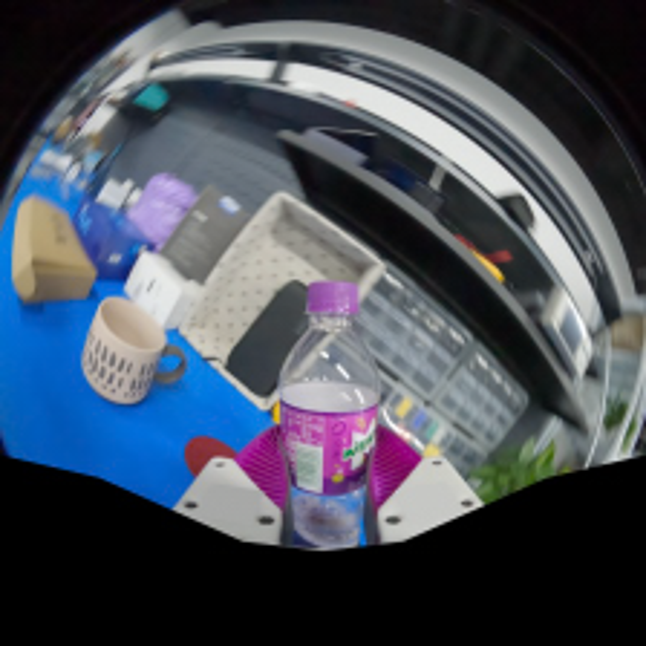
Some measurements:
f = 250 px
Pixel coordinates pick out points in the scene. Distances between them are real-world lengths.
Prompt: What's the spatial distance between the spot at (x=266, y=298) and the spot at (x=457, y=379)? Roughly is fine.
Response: 45 cm

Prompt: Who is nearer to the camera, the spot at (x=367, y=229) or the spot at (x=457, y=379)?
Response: The spot at (x=457, y=379)

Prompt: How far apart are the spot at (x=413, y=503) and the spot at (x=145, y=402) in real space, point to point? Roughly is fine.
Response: 31 cm

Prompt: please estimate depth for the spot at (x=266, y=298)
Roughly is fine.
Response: 51 cm

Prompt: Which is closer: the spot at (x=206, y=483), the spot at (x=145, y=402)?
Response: The spot at (x=206, y=483)

